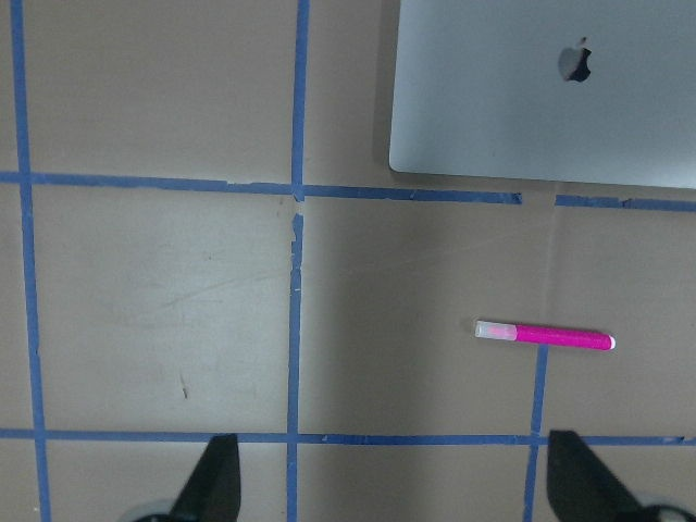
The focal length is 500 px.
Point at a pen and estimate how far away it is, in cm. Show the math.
Position in the image: (545, 336)
Edges: (474, 328), (616, 342)
Apparent size = sqrt((616 - 474)**2 + (342 - 328)**2) = 143 px
Real size ~ 13.6 cm
Distance from the camera = focal length * real size / apparent size = 500 * 13.6 / 143 = 47.6 cm
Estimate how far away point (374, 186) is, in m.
0.46
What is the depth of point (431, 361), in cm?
48.6
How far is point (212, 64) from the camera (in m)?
0.43
